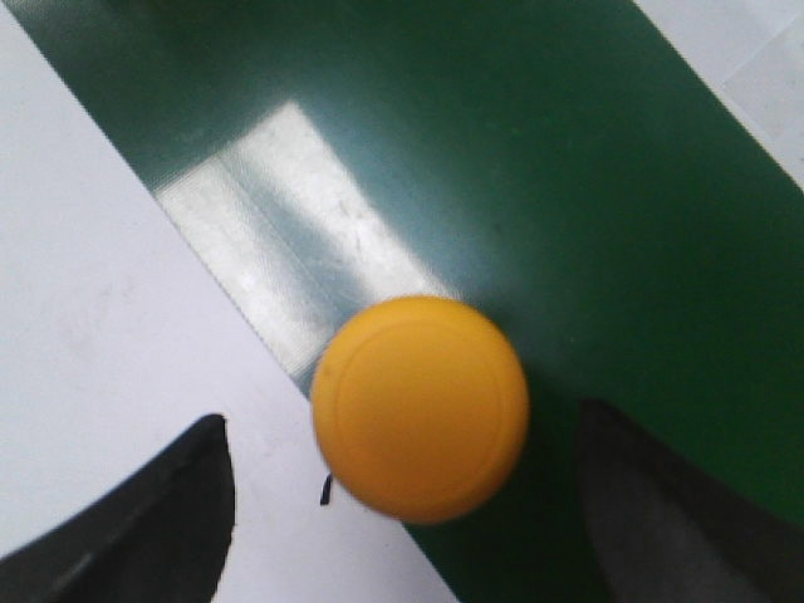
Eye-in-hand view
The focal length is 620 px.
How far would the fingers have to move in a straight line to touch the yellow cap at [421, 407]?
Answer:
1.7 centimetres
